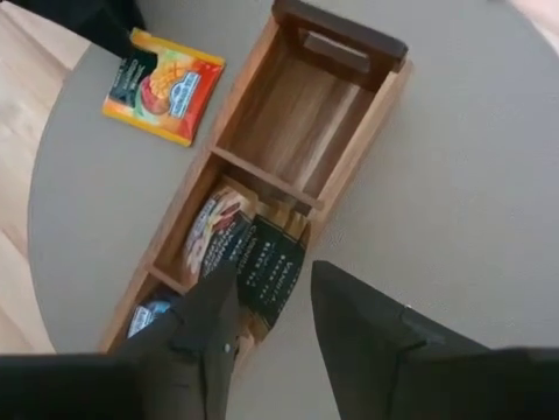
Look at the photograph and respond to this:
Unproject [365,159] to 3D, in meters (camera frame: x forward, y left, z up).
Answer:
(0.239, -0.052, 0.031)

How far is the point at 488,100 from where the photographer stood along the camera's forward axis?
229 millimetres

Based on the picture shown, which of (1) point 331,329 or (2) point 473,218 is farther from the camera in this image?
(2) point 473,218

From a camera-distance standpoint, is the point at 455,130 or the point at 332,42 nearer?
the point at 332,42

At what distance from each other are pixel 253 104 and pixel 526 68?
0.510 feet

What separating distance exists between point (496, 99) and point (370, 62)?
0.282ft

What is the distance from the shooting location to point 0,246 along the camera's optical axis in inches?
11.29

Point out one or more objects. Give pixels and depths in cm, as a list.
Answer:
- tray [309, 117]: 23.7 cm

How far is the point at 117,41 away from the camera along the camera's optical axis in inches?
9.32

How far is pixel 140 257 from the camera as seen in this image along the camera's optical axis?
0.263 m

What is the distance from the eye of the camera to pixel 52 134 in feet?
0.926

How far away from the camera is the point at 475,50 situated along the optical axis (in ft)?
0.760

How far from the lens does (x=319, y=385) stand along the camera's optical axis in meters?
0.237

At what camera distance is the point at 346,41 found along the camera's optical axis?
184 millimetres

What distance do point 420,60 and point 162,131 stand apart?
0.173 m

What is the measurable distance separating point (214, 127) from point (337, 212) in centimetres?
9.2

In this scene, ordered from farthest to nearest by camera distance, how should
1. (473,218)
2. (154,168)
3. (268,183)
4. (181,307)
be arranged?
(154,168) > (473,218) > (268,183) > (181,307)

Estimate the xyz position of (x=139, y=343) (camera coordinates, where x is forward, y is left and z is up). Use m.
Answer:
(0.058, 0.023, -0.021)
